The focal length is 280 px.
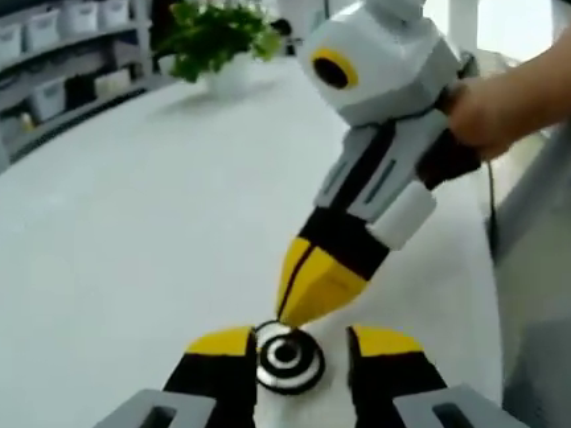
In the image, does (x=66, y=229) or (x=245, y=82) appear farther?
(x=245, y=82)

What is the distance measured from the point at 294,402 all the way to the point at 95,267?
0.230m

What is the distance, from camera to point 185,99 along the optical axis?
32.42 inches

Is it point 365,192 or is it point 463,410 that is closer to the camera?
point 463,410

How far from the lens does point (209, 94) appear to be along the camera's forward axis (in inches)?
32.99

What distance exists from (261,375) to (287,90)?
0.779 meters

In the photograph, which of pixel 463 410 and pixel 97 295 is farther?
pixel 97 295

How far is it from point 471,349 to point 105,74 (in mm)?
3008

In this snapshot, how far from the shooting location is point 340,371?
6.05 inches

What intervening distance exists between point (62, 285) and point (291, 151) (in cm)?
35.4

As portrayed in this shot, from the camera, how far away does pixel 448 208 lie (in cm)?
27.1

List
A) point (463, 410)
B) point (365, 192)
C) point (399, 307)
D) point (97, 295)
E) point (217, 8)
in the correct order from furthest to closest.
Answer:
point (217, 8) > point (97, 295) > point (399, 307) > point (365, 192) > point (463, 410)

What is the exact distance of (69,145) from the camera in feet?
2.034

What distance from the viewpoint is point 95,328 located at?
0.182m

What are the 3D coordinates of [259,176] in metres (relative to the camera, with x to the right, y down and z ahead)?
(-0.033, -0.048, 0.358)

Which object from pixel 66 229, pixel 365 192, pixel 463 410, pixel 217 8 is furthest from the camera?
pixel 217 8

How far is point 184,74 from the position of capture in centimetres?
69.2

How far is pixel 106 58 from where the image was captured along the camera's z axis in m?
1.986

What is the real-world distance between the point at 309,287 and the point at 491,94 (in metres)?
0.148

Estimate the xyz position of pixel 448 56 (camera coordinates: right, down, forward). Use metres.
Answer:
(0.082, -0.078, 0.107)

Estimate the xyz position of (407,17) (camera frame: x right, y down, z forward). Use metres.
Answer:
(0.058, -0.093, 0.101)

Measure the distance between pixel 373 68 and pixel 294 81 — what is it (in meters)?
0.869

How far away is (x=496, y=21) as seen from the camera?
9.620ft
